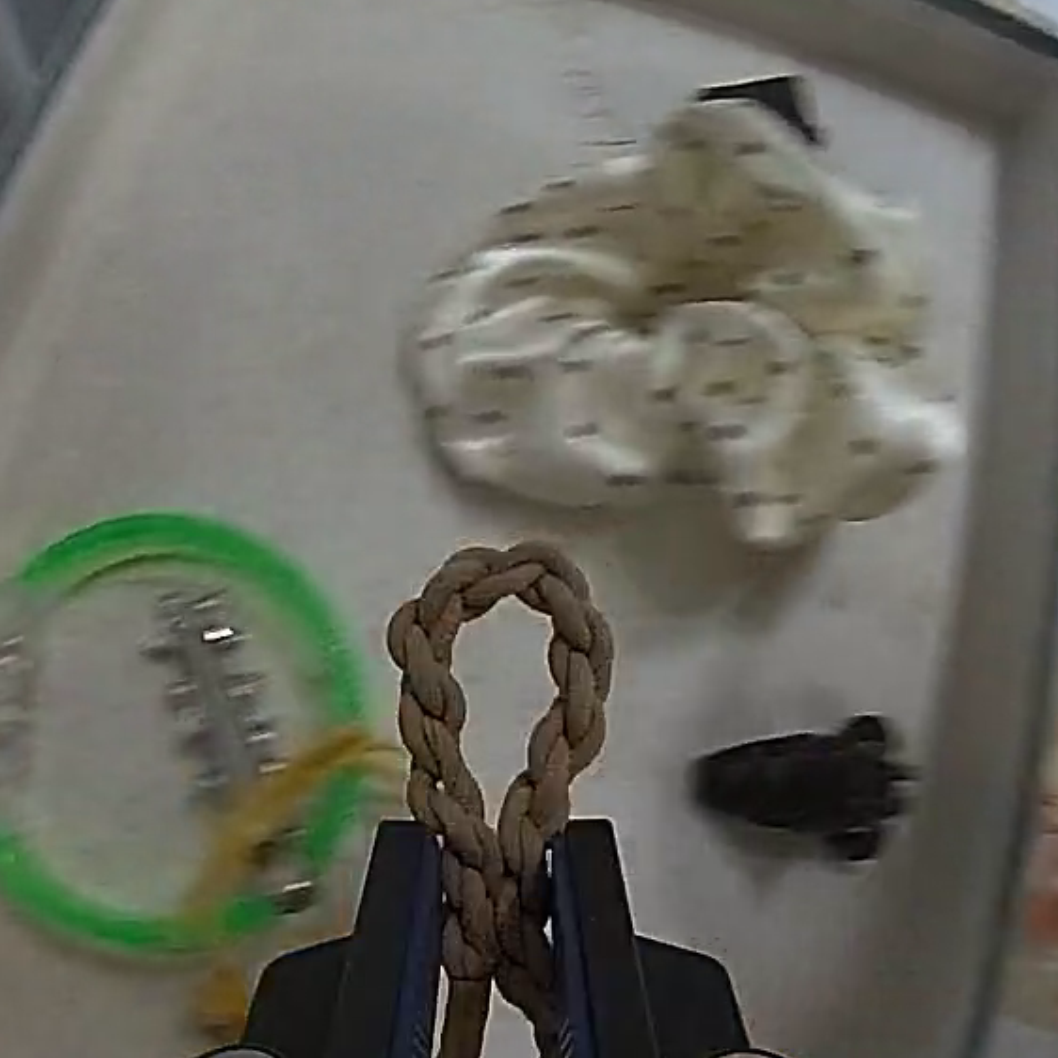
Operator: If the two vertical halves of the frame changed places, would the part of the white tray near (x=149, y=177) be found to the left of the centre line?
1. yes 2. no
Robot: 2.
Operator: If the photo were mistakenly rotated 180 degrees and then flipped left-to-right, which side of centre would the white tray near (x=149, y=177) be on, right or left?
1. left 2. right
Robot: 1.
